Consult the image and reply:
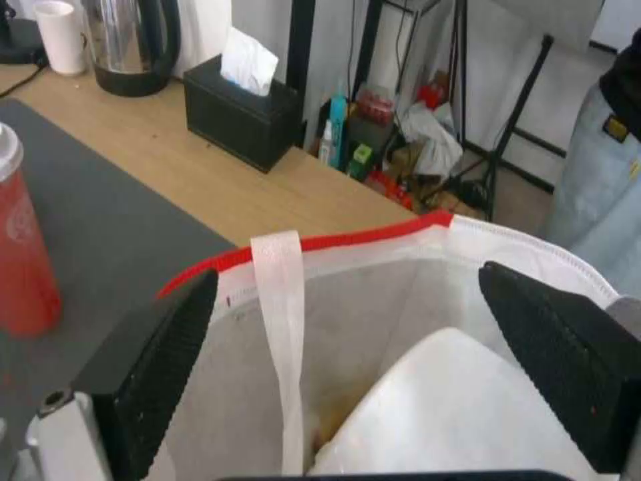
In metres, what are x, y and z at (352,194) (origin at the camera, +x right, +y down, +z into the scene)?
(0.065, -0.075, 0.678)

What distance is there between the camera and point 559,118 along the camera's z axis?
228.1 cm

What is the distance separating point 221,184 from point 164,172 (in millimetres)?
105

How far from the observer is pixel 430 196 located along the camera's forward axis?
1.899 metres

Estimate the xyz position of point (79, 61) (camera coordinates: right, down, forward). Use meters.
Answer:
(-0.540, -0.305, 0.722)

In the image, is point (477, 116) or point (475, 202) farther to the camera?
point (477, 116)

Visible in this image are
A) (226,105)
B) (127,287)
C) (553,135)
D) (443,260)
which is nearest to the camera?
(443,260)

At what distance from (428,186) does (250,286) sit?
1.926 metres

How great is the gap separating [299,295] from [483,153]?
2817 mm

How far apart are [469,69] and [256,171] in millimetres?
2363

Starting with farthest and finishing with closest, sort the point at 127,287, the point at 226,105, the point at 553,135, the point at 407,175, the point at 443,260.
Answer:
the point at 553,135, the point at 407,175, the point at 226,105, the point at 127,287, the point at 443,260

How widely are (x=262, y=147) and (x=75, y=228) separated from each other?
1.043 feet

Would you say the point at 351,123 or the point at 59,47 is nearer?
the point at 59,47

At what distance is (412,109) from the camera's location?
191.1 centimetres

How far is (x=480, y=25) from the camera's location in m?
2.304

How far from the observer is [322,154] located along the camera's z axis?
982mm

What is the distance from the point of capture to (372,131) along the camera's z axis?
112.5cm

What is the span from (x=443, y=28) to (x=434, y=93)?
0.413 metres

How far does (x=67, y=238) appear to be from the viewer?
1.574 ft

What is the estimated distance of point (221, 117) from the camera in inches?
25.02

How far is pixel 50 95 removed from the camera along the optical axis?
26.51 inches

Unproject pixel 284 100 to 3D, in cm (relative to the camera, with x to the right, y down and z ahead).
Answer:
(-7.3, -21.3, 64.7)
